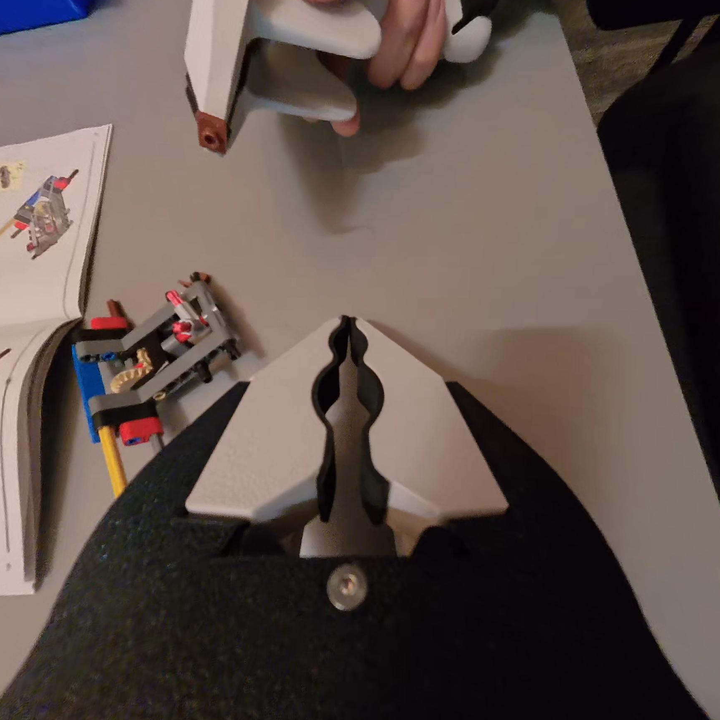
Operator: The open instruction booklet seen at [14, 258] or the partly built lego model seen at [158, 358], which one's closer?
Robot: The partly built lego model.
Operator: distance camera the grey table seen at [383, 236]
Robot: Around 17.2 cm.
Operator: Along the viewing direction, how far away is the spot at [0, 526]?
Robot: Around 14.4 cm.
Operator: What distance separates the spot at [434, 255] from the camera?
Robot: Around 16.7 cm.
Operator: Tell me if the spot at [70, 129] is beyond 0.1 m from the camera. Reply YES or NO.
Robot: YES.
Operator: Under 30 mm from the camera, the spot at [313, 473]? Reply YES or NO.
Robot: NO.
